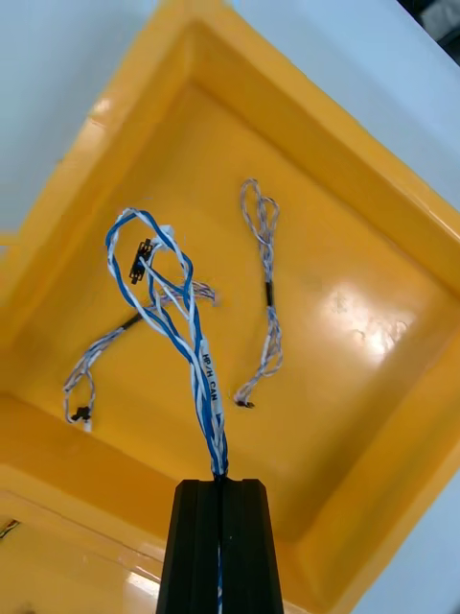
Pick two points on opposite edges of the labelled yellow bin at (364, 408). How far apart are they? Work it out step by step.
True size ~ 30.6 cm
Edge pixels: (121, 543), (367, 134)
Apparent size = sqrt((367 - 121)**2 + (543 - 134)**2) = 477 px
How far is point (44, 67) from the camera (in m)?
0.254
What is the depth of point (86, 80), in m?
0.259
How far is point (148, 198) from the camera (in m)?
0.276
